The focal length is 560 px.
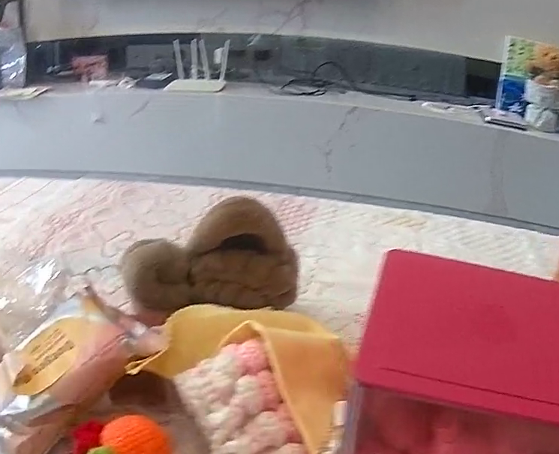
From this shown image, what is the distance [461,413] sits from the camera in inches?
7.80

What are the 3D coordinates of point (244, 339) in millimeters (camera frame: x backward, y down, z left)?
(-319, 64, 20)

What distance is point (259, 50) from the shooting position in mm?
1976

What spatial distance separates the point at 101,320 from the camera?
1.046 feet

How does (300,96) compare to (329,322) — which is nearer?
(329,322)

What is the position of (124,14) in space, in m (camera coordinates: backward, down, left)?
(-2.001, -0.833, 0.572)

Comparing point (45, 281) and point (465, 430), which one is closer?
point (465, 430)

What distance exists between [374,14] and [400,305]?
1790 millimetres

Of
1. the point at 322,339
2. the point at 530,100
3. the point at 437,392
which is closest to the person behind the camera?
the point at 437,392

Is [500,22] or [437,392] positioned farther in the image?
[500,22]

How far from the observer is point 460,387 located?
0.196 m

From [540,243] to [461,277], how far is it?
0.397 metres

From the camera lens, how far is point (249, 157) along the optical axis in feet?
6.188

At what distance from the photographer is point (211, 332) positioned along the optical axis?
32.5 centimetres

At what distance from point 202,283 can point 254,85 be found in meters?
1.607

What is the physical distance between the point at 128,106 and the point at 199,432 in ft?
5.704

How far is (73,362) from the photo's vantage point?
0.295m

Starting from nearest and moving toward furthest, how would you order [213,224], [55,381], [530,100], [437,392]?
[437,392], [55,381], [213,224], [530,100]

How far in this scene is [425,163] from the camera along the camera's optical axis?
1.763 metres

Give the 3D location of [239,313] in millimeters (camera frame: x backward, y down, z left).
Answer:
(-340, 52, 24)

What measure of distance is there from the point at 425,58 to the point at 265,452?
1.841m

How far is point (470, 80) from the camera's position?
1.876 m

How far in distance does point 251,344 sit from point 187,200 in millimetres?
382
